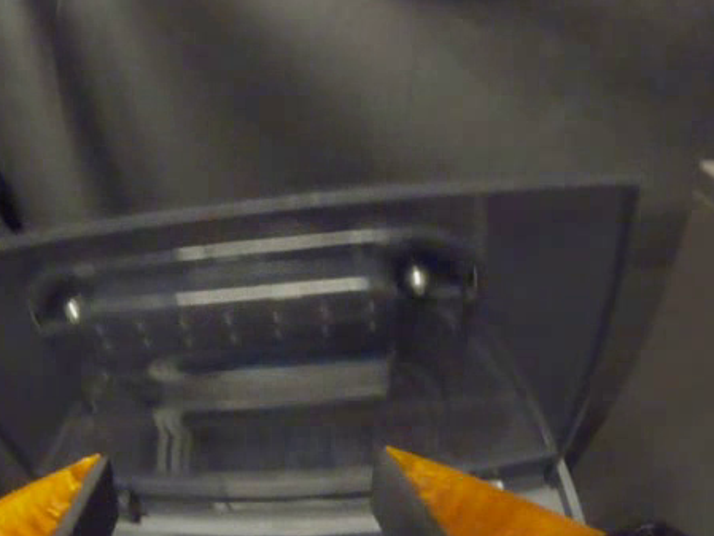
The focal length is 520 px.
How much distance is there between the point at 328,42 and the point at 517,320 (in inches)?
10.27

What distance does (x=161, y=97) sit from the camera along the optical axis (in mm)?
360

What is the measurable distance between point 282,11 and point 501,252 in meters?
0.26

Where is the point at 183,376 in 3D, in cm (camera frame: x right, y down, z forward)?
(-8.4, 6.2, 24.3)

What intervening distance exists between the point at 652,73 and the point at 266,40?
331 mm

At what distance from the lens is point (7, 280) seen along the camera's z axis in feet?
0.67

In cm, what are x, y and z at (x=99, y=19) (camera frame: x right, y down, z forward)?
(-18.0, -21.2, 30.8)

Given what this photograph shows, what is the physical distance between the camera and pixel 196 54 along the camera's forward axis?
34.4 centimetres

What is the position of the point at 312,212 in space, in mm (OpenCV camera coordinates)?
(-17, -24, 197)

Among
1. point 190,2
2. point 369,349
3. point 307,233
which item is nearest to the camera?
point 307,233

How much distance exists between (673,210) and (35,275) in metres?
0.55

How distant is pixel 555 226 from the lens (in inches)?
8.19

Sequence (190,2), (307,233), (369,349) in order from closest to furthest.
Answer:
1. (307,233)
2. (369,349)
3. (190,2)

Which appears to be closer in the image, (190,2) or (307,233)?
(307,233)

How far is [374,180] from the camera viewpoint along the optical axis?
43.1 centimetres

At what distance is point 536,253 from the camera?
21.4cm

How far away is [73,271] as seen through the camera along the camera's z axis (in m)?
0.20

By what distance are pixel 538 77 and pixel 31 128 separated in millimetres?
406

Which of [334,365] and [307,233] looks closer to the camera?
[307,233]

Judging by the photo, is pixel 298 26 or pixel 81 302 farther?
pixel 298 26

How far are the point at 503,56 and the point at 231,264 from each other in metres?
0.30

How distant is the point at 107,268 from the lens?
204 millimetres

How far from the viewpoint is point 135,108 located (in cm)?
36.1
